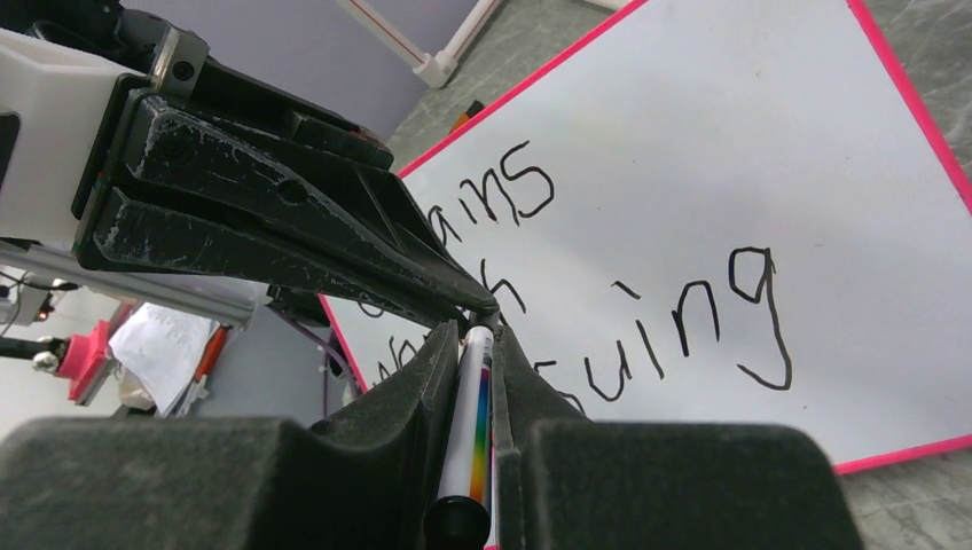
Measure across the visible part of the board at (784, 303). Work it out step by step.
Physical size ~ 29.8 cm
Edge pixels: (589, 36), (898, 459)
Size in the image = sqrt((898 - 589)**2 + (459 - 36)**2) = 524 px
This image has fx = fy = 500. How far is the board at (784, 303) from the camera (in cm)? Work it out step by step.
Distance from the camera = focal length * physical size / size in the image = 500 * 29.8 / 524 = 28.4 cm
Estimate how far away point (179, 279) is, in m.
0.770
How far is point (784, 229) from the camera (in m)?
0.277
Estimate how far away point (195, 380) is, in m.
0.886
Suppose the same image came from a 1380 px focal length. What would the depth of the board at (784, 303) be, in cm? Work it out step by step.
Distance from the camera = focal length * physical size / size in the image = 1380 * 29.8 / 524 = 78.5 cm
